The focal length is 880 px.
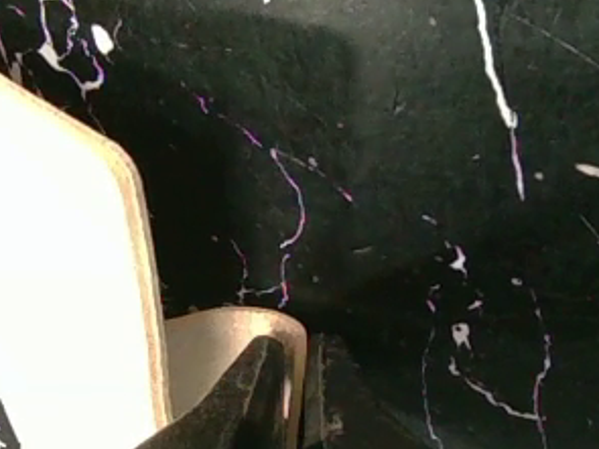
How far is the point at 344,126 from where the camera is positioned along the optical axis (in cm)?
12.5

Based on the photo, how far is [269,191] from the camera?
0.458 ft

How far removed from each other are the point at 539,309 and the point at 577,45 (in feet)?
0.129

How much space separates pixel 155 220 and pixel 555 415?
7.6cm

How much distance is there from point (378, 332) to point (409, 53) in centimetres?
4.9

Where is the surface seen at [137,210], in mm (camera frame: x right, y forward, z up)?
(-23, 124, 2)

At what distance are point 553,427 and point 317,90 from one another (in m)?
0.062

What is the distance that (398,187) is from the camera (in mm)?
125

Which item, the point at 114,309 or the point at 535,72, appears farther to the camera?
the point at 114,309

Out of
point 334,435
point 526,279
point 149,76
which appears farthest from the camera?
point 149,76

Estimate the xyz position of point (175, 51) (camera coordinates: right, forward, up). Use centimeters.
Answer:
(-1.9, 13.5, 2.6)

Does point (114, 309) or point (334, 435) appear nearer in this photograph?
point (334, 435)

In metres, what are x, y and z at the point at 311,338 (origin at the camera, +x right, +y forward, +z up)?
(0.002, 0.150, -0.019)

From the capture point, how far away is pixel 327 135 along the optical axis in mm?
127

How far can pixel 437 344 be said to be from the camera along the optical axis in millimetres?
136

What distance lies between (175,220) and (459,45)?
2.60 inches

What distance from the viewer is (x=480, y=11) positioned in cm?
10.5

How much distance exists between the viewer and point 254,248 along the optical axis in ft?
0.487

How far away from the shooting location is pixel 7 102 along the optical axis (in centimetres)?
14.5

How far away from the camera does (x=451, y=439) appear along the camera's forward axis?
14.6 centimetres

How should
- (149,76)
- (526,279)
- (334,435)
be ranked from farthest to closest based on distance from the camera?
1. (149,76)
2. (526,279)
3. (334,435)

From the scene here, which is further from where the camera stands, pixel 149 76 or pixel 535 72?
pixel 149 76

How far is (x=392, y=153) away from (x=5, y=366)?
0.341 ft
